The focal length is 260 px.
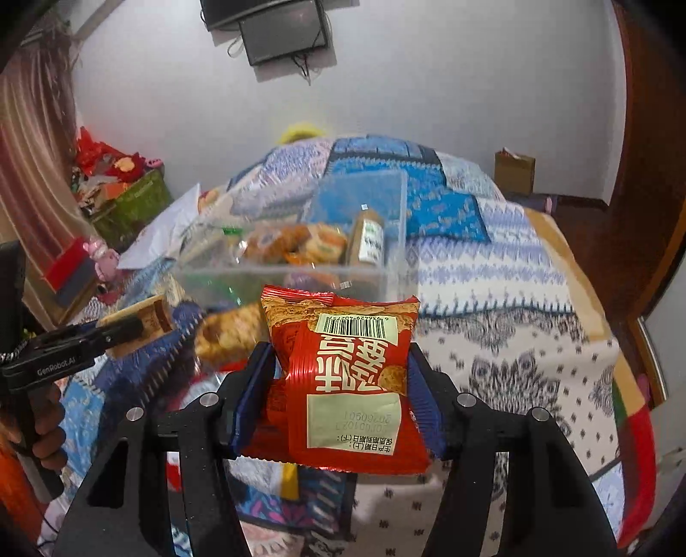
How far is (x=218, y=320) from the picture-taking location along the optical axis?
23.6 cm

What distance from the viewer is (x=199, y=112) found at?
3.700 feet

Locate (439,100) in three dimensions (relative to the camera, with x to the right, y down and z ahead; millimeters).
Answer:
(518, -914, 1011)

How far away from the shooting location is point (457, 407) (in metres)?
0.069

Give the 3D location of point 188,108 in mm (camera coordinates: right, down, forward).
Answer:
(-848, -1016, 1103)

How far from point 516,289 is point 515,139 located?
4.676 ft

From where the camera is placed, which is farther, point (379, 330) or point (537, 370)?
point (537, 370)

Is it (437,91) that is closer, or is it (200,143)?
(437,91)

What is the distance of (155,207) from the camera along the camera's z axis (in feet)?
4.408

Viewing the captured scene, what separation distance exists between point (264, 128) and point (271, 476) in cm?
148.9

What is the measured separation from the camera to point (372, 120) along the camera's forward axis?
1147 millimetres

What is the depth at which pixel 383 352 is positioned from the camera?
9.8 centimetres

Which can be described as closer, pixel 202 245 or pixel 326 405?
pixel 326 405

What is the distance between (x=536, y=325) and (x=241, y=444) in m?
0.241

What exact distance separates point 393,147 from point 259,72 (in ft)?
3.404

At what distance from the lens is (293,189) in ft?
1.514

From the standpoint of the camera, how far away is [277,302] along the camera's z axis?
12.8 centimetres

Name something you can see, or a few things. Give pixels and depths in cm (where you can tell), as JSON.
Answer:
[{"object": "red snack packet", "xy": [347, 381], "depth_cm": 9.0}, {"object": "clear plastic box", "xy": [299, 256]}]
